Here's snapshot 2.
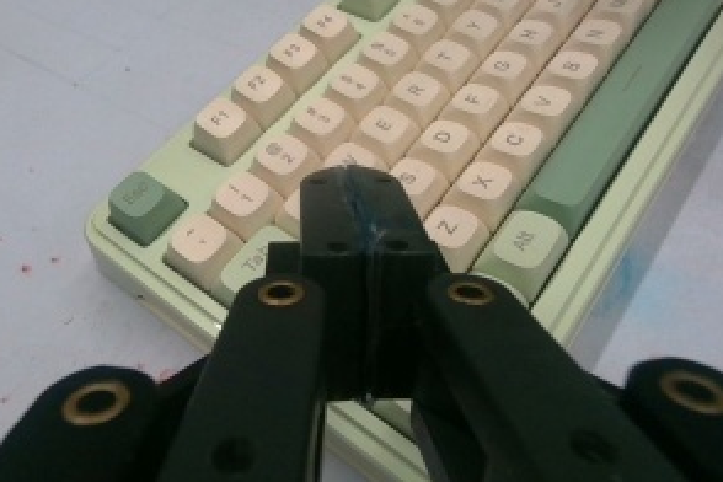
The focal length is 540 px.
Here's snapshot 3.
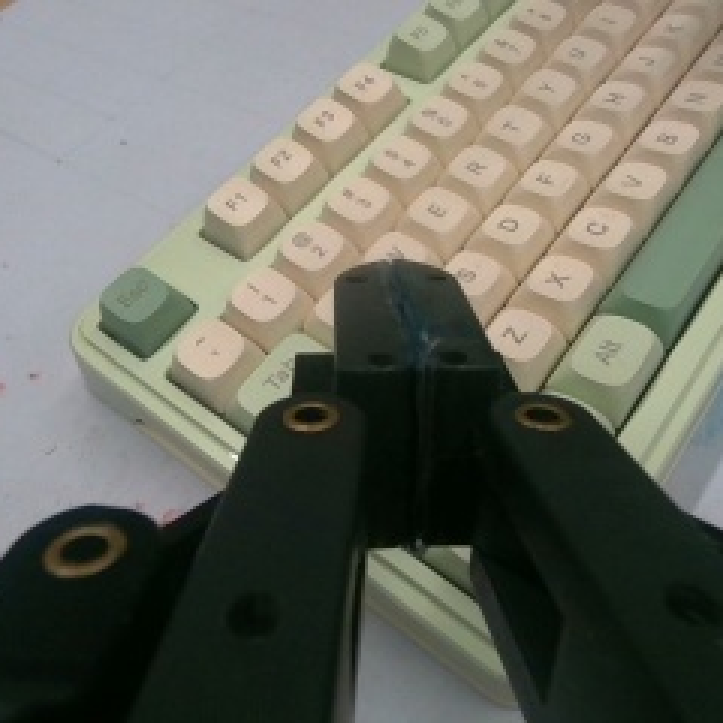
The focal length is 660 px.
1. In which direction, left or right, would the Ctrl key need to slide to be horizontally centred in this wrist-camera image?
Right.
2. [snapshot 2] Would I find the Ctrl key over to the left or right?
Left.
